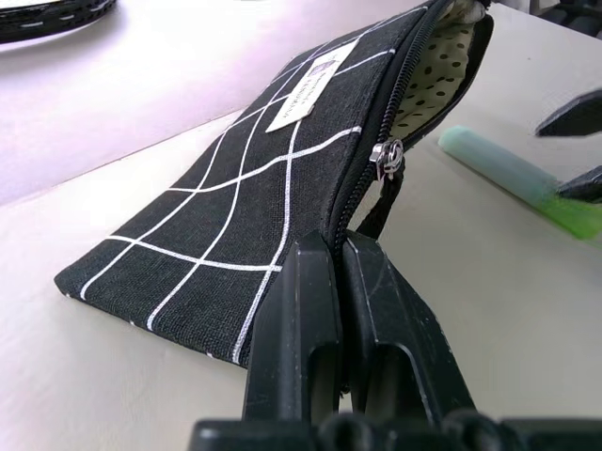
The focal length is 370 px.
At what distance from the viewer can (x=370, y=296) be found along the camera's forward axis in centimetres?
6.6

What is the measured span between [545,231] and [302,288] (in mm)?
205

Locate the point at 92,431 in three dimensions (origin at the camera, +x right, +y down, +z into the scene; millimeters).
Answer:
(-64, 63, 112)

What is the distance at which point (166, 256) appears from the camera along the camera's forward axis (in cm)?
14.3

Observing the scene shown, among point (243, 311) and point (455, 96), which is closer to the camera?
point (243, 311)

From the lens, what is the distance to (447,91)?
0.154 m

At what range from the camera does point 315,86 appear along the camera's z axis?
0.150m

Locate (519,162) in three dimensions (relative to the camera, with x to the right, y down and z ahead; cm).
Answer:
(14.2, -4.2, 24.0)

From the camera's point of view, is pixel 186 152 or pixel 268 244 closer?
pixel 268 244

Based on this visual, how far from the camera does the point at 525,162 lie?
24.0 cm

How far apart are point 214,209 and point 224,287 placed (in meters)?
0.041

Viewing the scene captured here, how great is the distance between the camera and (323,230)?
0.095 meters

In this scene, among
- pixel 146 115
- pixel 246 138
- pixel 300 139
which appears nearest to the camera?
pixel 300 139

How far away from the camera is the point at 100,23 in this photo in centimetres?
29.4

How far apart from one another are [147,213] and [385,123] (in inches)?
4.59

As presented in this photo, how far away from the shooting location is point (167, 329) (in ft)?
0.404

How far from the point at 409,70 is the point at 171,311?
0.110 metres

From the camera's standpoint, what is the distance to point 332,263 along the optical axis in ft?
0.252

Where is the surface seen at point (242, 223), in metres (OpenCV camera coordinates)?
(-0.021, -0.001, 0.133)

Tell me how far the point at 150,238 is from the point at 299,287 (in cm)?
10.7

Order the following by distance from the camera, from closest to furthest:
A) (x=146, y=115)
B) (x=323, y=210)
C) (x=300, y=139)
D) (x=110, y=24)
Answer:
(x=323, y=210) < (x=300, y=139) < (x=146, y=115) < (x=110, y=24)

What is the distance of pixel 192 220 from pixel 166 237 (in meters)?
0.012

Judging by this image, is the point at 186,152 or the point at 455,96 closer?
the point at 455,96
